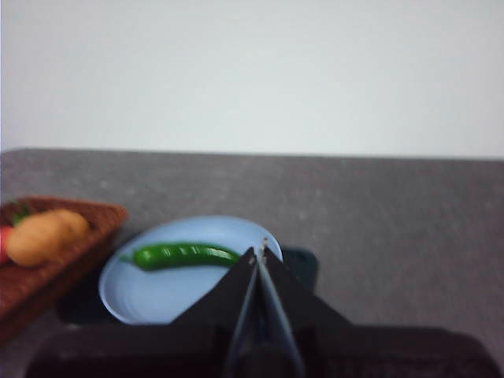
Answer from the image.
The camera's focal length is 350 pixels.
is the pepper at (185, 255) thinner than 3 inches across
yes
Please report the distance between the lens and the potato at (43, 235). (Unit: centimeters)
41.8
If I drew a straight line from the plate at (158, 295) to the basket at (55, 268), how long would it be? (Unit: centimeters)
10.6
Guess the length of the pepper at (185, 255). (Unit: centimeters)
12.2
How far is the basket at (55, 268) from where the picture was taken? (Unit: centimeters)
35.8
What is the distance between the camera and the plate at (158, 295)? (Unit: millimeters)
391
